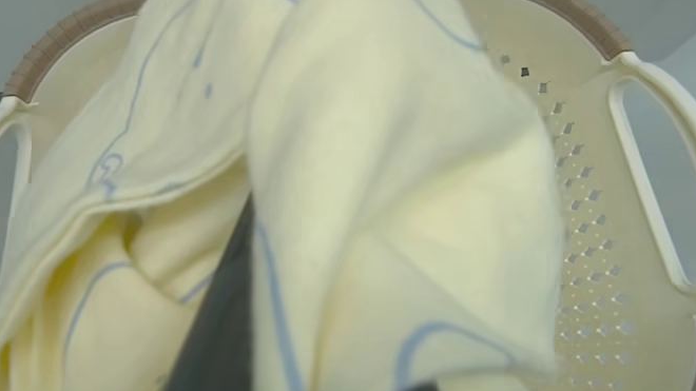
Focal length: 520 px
Input: Tell me the distance from the viewpoint to pixel <650, 319>.
A) 29.4 inches
B) 8.9 inches
C) 4.9 inches
D) 16.2 inches
Output: B
Input: Tell me the distance from the viewpoint to pixel <24, 147>.
A) 16.0 inches
B) 8.7 inches
C) 29.3 inches
D) 53.6 inches
Output: B
Input: Tell me the distance from the viewpoint to pixel <525, 70>.
A) 5.4 inches
B) 10.7 inches
C) 1.4 inches
D) 2.7 inches
Output: B
